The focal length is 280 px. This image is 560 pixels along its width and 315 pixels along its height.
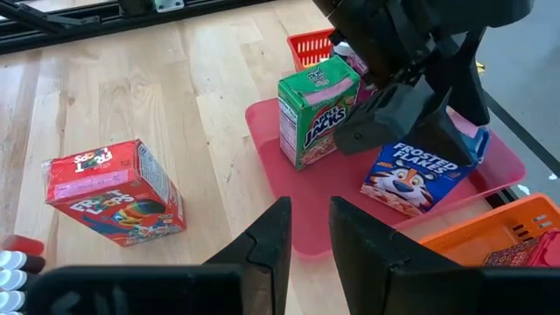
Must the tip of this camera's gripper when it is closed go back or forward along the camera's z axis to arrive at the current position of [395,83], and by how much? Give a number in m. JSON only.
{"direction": "forward", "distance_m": 0.065}

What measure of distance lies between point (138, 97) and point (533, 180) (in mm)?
1578

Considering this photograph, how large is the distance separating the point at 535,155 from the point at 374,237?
1.711 metres

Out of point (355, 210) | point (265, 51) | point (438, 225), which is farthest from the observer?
point (265, 51)

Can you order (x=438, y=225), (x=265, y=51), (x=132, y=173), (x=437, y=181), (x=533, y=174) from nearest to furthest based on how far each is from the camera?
(x=132, y=173)
(x=437, y=181)
(x=438, y=225)
(x=265, y=51)
(x=533, y=174)

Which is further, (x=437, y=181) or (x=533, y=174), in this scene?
(x=533, y=174)

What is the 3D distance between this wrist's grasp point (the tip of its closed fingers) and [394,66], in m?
0.142

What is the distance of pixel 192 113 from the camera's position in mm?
412

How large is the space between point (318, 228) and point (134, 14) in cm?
49.7

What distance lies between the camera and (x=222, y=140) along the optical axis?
15.21 inches

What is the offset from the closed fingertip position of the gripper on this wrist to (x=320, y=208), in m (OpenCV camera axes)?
(0.035, 0.040, 0.224)

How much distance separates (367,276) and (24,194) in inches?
17.08

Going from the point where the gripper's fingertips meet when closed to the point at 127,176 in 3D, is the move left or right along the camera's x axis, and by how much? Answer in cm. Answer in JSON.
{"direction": "left", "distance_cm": 13.0}

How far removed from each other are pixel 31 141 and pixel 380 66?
1.493ft

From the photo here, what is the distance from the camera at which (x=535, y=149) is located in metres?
1.338

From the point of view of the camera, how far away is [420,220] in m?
0.318

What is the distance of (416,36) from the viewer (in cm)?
18.4

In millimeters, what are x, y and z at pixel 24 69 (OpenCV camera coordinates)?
(-422, -147, 464)

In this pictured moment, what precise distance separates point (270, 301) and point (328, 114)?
252mm

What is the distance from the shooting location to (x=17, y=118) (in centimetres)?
41.0

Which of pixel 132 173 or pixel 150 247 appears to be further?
pixel 150 247

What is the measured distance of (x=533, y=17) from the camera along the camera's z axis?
6.211ft

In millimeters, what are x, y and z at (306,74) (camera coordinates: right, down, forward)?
(25, -82, 279)

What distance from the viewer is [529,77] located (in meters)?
1.597

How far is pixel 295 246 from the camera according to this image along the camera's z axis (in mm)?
309

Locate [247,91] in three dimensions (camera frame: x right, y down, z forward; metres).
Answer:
(-0.052, -0.103, 0.434)

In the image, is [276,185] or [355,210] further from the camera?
[276,185]
